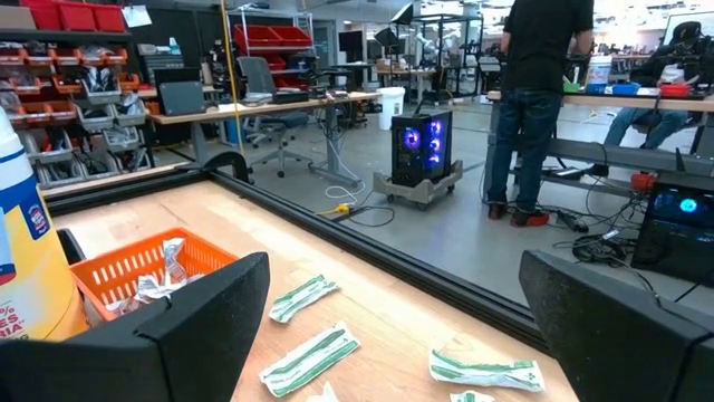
Roughly how far is point 633,141 from point 338,246 in the actual scene? Measure in meters.
Answer: 2.53m
Now find how far point 531,116 is from point 584,243. Measure in meters.
Answer: 0.68m
Identify whichever of point 591,202 and point 481,266 lies farther from the camera.
Answer: point 591,202
Roughly how much farther back than point 175,323 is point 338,246? Measure in meters.
Answer: 0.42m
